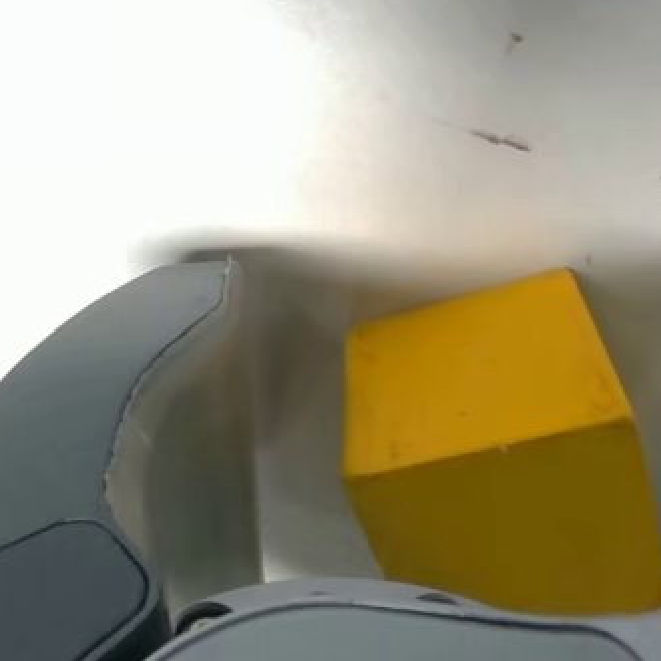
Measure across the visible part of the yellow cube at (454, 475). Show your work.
True span ≈ 3.9 cm
Opposite edges: (351, 501), (636, 432)
Apparent span = √((636 - 351)² + (501 - 432)²) = 293 px
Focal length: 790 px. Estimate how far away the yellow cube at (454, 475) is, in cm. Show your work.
Distance from the camera = focal length · true span / apparent span = 790 · 3.9 / 293 = 10.5 cm
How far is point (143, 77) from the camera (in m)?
0.12
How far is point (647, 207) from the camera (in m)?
0.12
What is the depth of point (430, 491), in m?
0.11
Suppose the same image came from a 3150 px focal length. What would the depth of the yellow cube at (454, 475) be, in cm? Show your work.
Distance from the camera = focal length · true span / apparent span = 3150 · 3.9 / 293 = 41.9 cm
